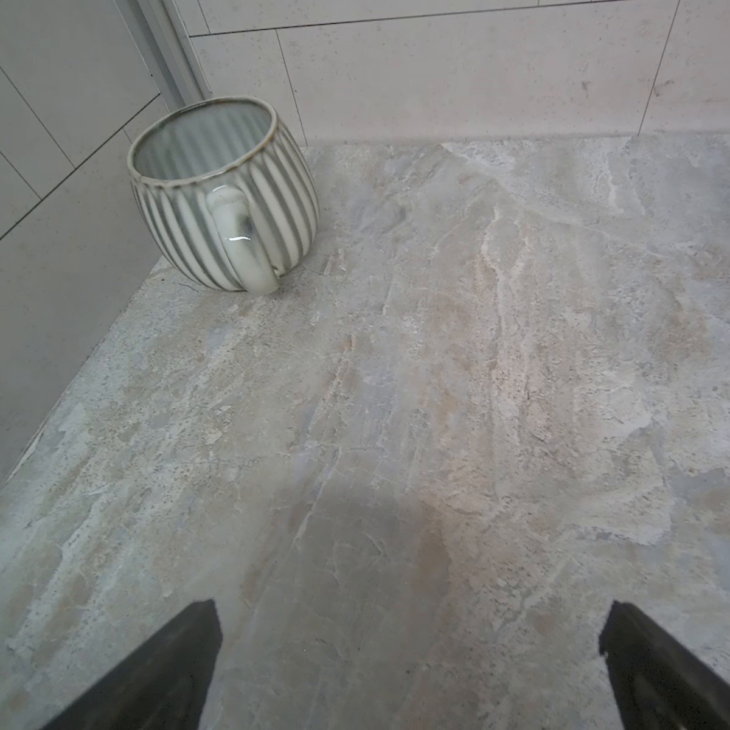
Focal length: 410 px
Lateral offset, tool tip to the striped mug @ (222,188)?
left: 9 centimeters
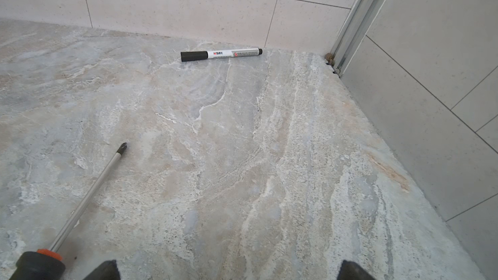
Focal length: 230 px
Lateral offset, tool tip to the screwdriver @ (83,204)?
left: 12 centimeters
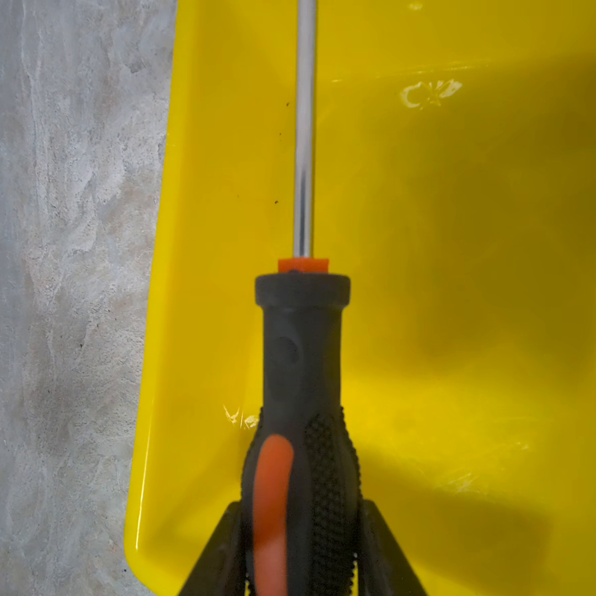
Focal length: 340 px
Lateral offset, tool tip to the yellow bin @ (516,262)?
right: 9 centimeters
